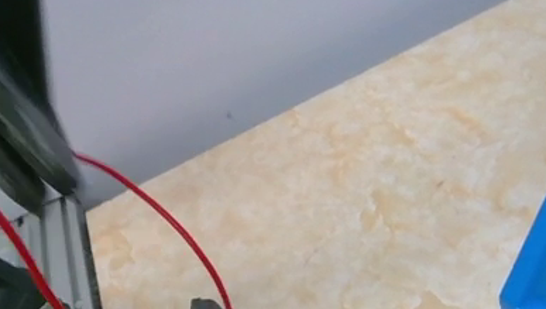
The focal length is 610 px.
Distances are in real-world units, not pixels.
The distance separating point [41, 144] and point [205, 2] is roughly 22.8 inches.
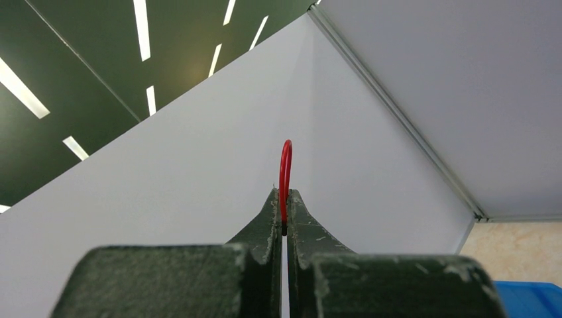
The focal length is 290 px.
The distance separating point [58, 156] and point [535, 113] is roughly 113.2 inches.
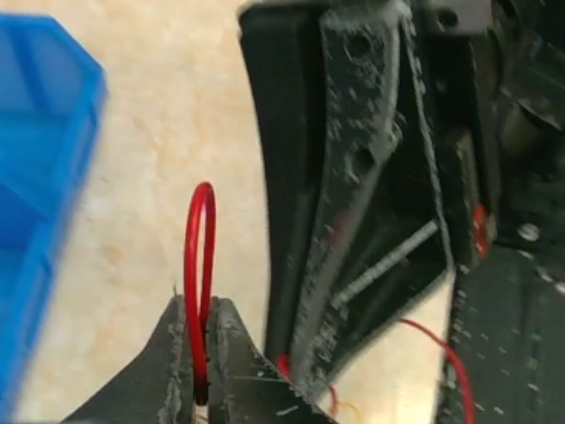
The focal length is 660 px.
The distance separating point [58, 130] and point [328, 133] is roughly 18.4 inches.
